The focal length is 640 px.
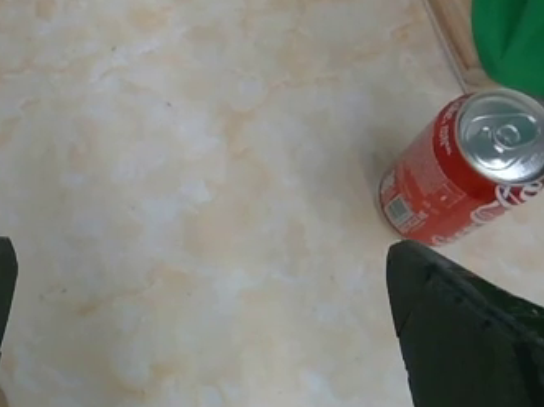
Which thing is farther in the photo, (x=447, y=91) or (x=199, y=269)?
(x=447, y=91)

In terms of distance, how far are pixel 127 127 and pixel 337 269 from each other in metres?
0.169

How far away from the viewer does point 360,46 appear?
0.479m

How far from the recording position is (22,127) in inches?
16.39

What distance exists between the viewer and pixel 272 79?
18.05 inches

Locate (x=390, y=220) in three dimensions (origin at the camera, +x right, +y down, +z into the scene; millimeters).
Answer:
(76, 11, 430)

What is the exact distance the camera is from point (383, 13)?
19.32 inches

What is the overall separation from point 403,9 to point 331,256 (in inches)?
8.06

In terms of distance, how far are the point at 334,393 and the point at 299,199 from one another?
0.407 ft

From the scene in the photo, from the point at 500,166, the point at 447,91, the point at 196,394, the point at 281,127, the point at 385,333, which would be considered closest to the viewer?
the point at 500,166

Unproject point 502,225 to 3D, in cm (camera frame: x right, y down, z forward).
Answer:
(15.4, 1.4, 45.3)

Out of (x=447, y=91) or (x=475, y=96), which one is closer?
(x=475, y=96)

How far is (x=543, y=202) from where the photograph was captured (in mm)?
464

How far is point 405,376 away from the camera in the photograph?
41.2cm

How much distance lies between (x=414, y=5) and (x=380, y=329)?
247mm

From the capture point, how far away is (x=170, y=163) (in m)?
0.427

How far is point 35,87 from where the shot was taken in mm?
427

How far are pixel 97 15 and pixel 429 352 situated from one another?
1.300 ft

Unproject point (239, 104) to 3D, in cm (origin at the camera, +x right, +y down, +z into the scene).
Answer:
(-2.4, -7.0, 44.8)

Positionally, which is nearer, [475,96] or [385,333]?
[475,96]

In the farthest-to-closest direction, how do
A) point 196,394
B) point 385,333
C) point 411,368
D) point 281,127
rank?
point 281,127 > point 385,333 > point 196,394 > point 411,368

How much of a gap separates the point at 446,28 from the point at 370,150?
0.114m

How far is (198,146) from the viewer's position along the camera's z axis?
0.434 meters
